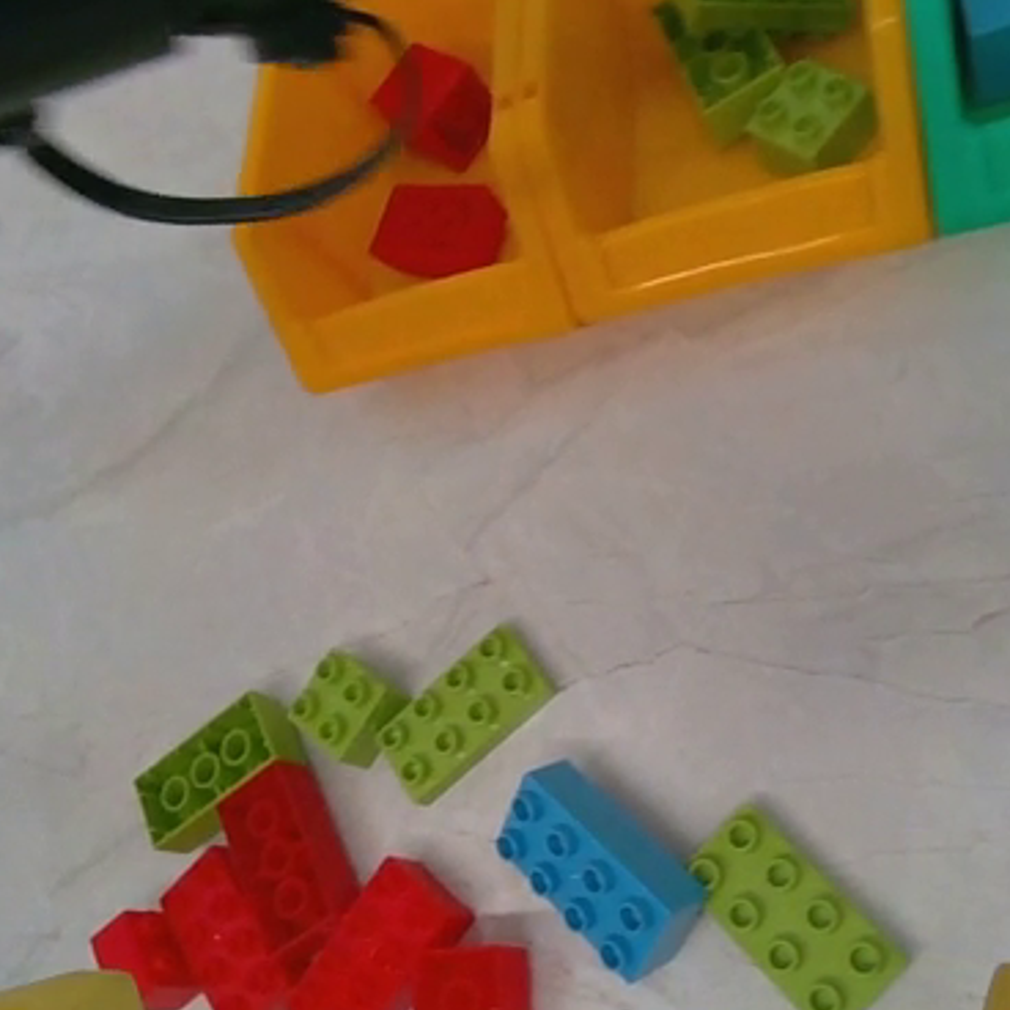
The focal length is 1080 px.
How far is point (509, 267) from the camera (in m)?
0.38
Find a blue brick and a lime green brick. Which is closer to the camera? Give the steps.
Blue brick: at (624, 893), depth: about 31.4 cm
Lime green brick: at (253, 734), depth: about 40.8 cm
Comparison: 31.4 < 40.8
Closer: blue brick
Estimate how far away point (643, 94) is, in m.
0.43
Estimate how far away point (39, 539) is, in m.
0.53
